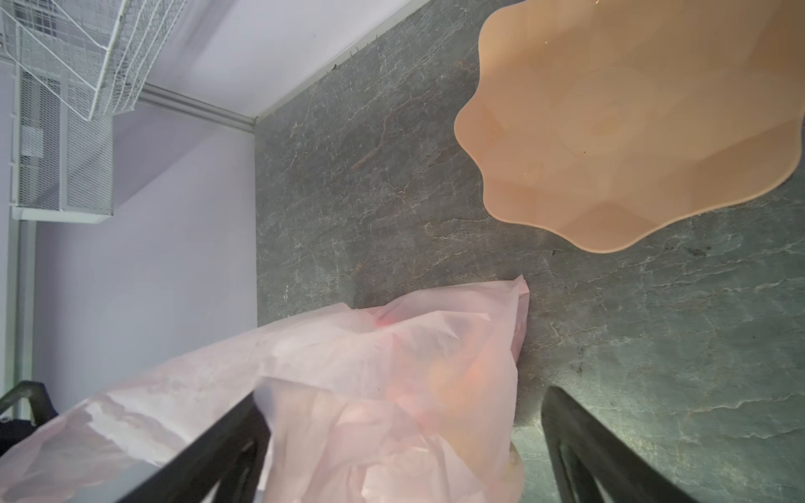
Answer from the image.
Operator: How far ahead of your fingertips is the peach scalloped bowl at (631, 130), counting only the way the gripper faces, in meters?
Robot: 0.214 meters.
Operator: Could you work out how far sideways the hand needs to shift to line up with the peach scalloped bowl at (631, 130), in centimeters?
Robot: Right by 20.6 centimeters.
